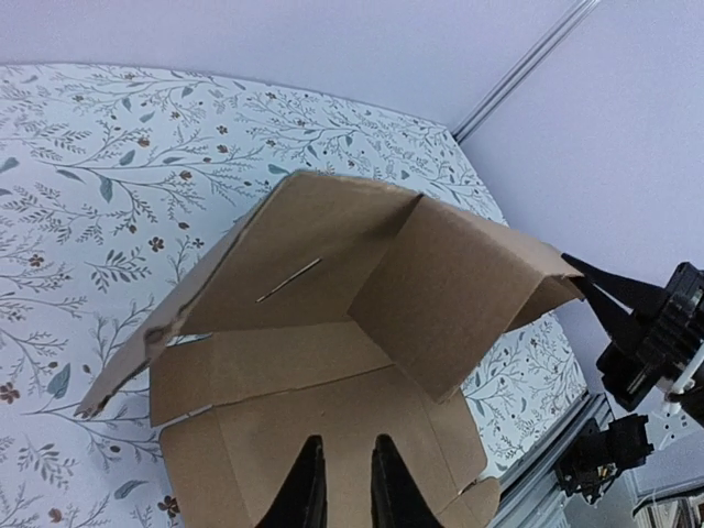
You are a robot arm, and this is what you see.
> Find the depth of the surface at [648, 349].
about 4.9 inches
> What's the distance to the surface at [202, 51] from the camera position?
about 19.5 inches
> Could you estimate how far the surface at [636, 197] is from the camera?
about 23.7 inches
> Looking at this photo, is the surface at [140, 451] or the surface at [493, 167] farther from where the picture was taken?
the surface at [493, 167]
